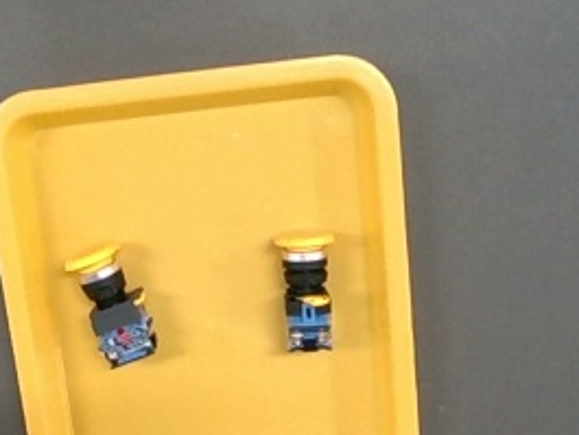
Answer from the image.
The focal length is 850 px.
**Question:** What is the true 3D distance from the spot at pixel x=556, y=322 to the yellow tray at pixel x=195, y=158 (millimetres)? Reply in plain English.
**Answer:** The spot at pixel x=556, y=322 and the yellow tray at pixel x=195, y=158 sit about 270 mm from each other.

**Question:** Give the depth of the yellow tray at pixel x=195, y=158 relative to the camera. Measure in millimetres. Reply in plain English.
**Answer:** From the lens, the yellow tray at pixel x=195, y=158 is about 569 mm away.

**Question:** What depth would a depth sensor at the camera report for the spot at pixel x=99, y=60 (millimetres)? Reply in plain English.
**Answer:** The camera sees the spot at pixel x=99, y=60 at a depth of 562 mm.

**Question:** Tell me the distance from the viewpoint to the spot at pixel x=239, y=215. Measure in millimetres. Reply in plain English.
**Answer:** The camera sees the spot at pixel x=239, y=215 at a depth of 575 mm.

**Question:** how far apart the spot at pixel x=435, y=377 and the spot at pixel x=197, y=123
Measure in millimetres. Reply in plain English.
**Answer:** The spot at pixel x=197, y=123 lies at a distance from the spot at pixel x=435, y=377 of about 239 mm.

